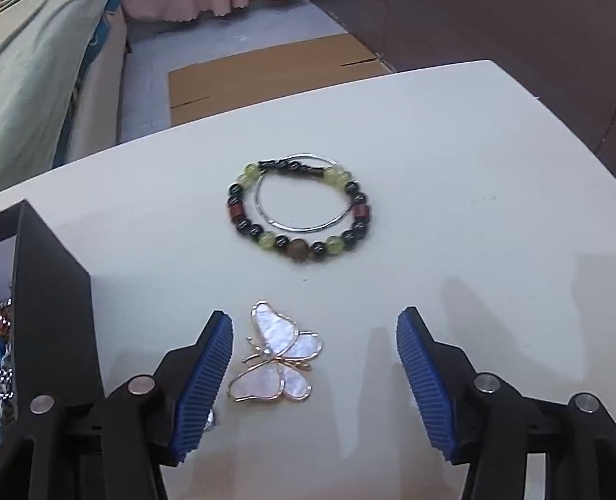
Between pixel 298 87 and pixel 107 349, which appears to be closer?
pixel 107 349

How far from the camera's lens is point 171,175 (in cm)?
19.2

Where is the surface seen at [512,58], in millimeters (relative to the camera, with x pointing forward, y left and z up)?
(560, -411, 375)

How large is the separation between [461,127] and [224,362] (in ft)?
0.63

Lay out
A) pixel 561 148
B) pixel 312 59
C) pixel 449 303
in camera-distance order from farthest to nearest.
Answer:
1. pixel 312 59
2. pixel 561 148
3. pixel 449 303

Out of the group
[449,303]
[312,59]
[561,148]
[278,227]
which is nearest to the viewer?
[449,303]

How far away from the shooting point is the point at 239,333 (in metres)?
0.14

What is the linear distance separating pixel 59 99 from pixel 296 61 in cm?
83.8

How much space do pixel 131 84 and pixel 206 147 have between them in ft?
3.85

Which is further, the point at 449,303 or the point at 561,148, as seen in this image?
the point at 561,148

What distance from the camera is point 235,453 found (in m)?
0.12

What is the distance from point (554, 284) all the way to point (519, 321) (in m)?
0.03

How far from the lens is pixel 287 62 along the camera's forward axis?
107.6cm

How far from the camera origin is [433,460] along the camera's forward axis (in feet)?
0.37

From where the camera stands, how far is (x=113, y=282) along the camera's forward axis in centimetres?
15.6

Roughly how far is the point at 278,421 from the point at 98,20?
41.10 inches

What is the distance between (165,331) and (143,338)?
11mm

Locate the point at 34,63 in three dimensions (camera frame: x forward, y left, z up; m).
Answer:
(0.361, 0.406, 0.261)

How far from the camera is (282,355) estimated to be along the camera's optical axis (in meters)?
0.14

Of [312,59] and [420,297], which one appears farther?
[312,59]

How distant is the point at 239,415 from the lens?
0.13 m

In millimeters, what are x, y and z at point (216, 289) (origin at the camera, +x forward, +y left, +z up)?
(154, 40, -18)

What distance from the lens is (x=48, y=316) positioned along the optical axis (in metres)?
0.11
